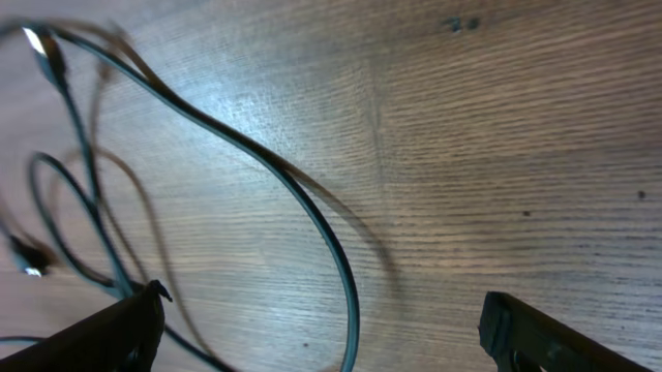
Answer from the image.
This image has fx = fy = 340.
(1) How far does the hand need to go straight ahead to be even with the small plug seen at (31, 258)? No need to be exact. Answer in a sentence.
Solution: The small plug seen at (31, 258) is 167 mm ahead.
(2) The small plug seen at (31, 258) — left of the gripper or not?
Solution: Yes.
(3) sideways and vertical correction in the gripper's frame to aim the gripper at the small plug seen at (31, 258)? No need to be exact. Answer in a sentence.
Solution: In gripper coordinates, pointing the fingers straight at the small plug seen at (31, 258) calls for a shift of 264 mm left and 110 mm down.
